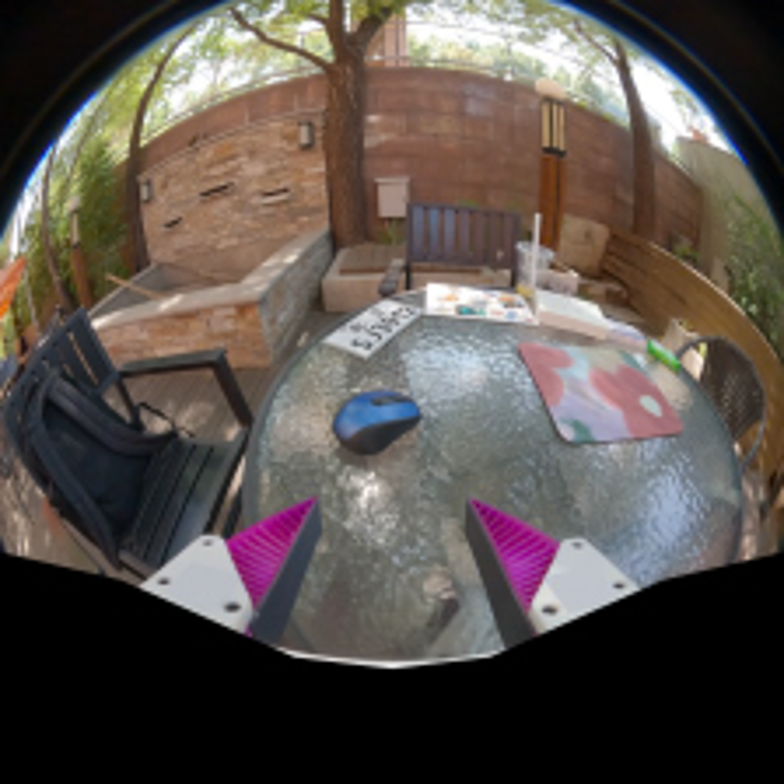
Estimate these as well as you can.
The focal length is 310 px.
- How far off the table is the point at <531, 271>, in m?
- 0.066 metres.
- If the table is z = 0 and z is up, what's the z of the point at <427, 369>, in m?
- 0.000 metres.
